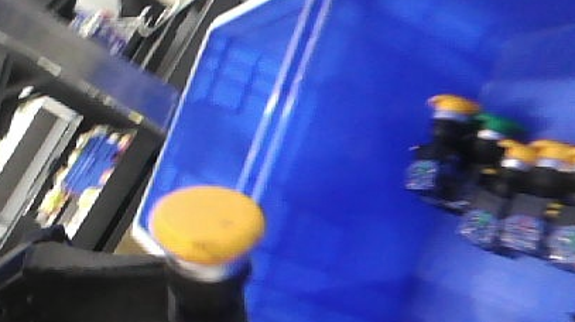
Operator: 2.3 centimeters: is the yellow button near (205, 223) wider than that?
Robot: yes
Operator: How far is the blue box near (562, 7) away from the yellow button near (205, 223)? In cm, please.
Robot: approximately 38.9 centimeters
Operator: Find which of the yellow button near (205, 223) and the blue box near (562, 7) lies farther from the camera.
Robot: the blue box
